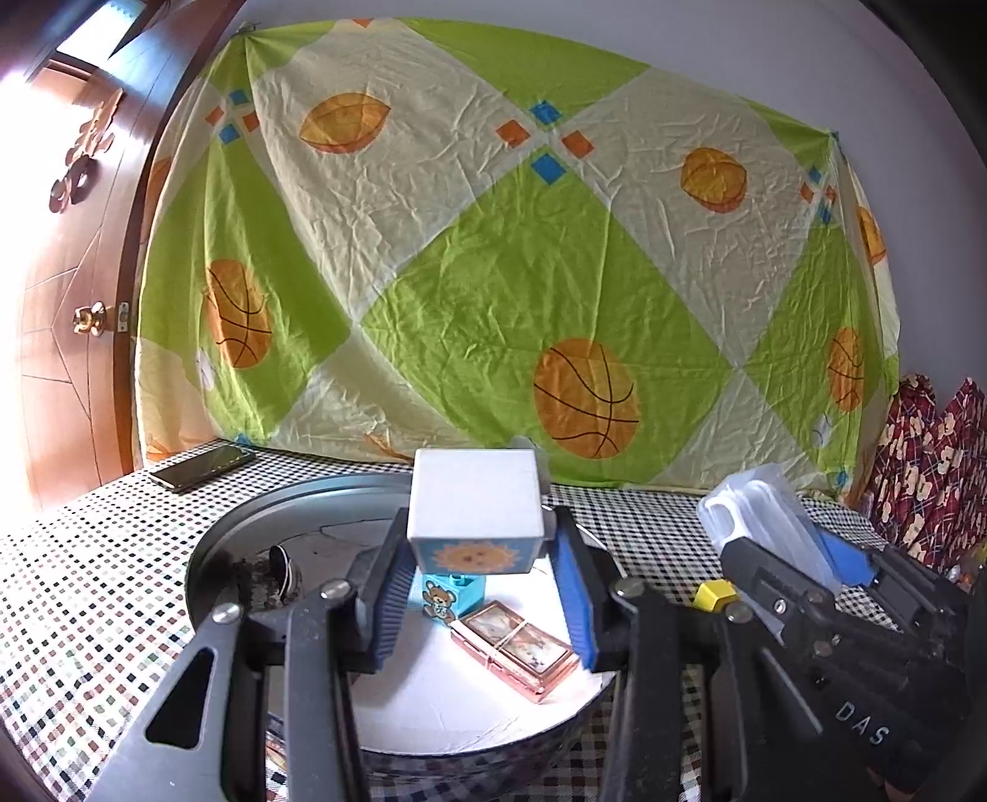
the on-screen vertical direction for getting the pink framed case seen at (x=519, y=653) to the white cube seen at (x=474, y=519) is up
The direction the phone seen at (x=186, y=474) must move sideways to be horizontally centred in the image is right.
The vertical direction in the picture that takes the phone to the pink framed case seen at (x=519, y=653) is down.
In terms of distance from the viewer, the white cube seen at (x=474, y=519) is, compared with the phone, closer.
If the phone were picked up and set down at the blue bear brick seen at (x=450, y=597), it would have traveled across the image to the right.
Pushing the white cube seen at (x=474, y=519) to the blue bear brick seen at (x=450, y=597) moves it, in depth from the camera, farther
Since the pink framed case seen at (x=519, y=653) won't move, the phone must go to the right in the image to meet it.
